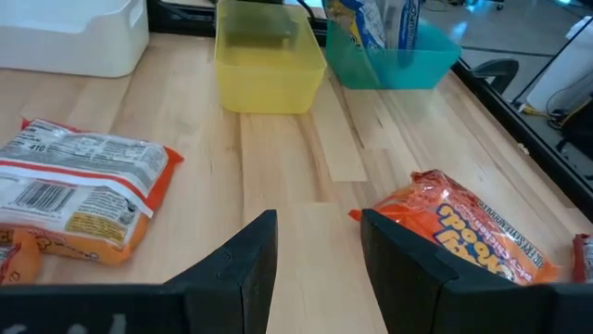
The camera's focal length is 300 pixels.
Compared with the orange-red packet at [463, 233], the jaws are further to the left in the image.
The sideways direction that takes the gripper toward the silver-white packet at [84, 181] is left.
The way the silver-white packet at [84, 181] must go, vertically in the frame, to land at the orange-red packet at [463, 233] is down.
